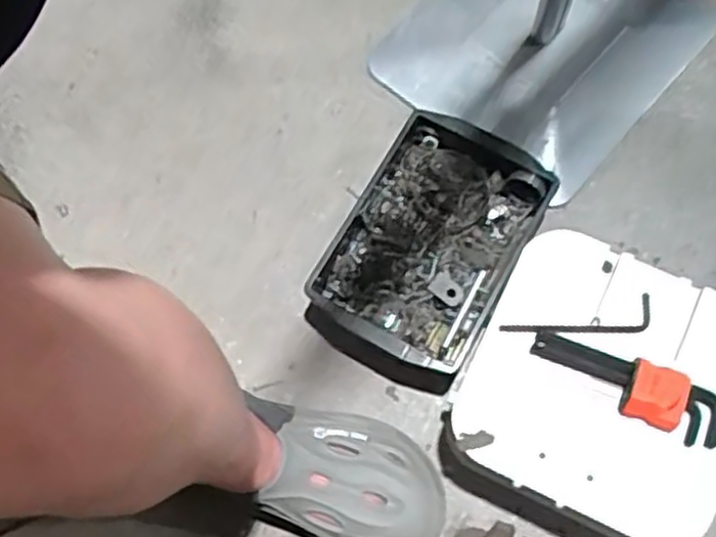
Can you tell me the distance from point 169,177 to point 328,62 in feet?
0.766

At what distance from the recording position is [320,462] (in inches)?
27.99

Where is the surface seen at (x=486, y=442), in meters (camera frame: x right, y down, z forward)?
(0.115, 0.156, 0.689)

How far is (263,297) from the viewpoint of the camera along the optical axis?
869 mm

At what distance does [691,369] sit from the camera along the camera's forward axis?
70.1 centimetres

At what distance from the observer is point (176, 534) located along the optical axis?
0.777 meters

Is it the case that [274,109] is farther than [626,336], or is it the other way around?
[274,109]

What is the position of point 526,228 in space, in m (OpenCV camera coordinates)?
(0.182, -0.043, 0.834)

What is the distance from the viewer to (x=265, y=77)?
3.137 ft

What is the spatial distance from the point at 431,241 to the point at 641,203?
0.245 meters

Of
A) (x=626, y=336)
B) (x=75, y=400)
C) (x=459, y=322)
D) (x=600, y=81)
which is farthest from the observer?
(x=600, y=81)

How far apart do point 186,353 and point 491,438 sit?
365 millimetres

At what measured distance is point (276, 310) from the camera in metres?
0.862

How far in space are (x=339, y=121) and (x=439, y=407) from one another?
1.179ft

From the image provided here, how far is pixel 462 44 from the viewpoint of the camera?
896mm

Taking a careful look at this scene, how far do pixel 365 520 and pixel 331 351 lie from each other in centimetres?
19.9

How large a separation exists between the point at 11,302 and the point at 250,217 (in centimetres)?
59.5

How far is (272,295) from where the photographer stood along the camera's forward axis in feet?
2.839

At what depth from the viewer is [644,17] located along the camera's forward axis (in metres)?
0.915

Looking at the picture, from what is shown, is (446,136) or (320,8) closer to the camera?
(446,136)

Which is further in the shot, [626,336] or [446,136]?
[446,136]

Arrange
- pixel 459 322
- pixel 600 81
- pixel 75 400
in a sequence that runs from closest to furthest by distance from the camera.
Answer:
pixel 75 400, pixel 459 322, pixel 600 81

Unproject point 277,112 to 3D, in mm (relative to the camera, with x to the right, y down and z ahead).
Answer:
(-95, -186, 920)
